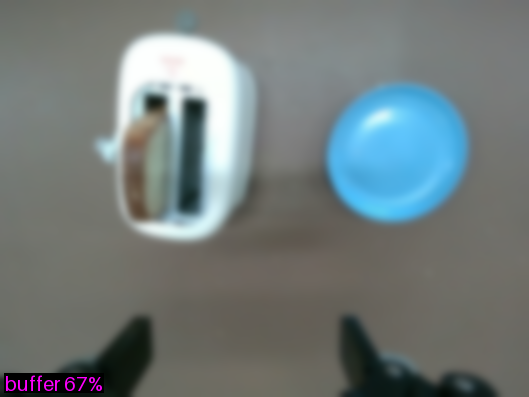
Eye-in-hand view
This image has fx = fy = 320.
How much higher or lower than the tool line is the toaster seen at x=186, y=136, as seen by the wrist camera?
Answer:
0.118 m up
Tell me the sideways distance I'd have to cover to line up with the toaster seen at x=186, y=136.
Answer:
0.081 m left
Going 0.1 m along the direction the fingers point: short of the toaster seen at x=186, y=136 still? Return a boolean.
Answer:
true
